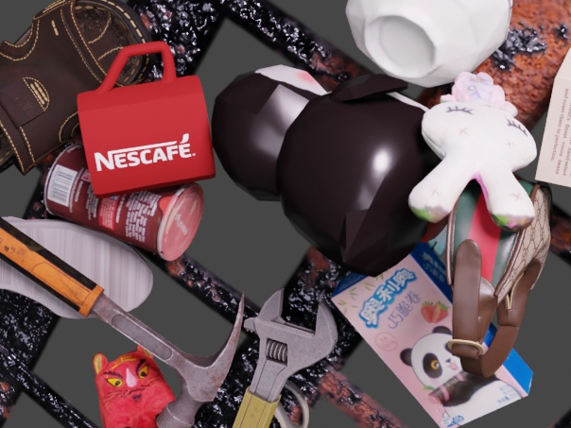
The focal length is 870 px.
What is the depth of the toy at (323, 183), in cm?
63.5
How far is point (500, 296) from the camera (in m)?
0.57
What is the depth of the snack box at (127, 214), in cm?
76.2
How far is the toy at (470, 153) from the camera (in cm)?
55.3
